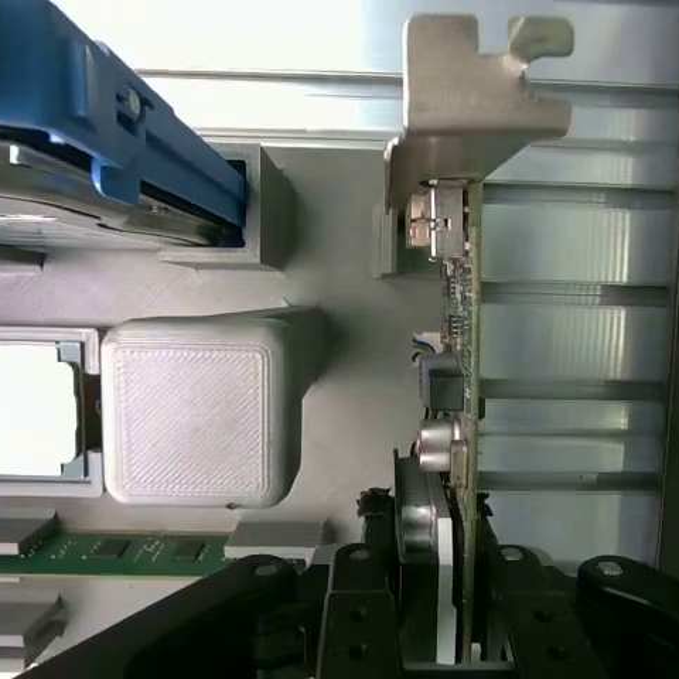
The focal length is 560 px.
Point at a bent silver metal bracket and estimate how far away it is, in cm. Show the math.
Location: (471, 113)
Edge pixels: (404, 111), (568, 115)
Span in the image = √((568 - 404)² + (115 - 111)²) = 164 px
True span ≈ 2.4 cm
Depth = focal length × true span / span in the image = 560 × 2.4 / 164 = 8.2 cm
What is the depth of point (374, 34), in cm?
21.5
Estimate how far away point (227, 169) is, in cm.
15.8
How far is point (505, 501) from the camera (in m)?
0.236
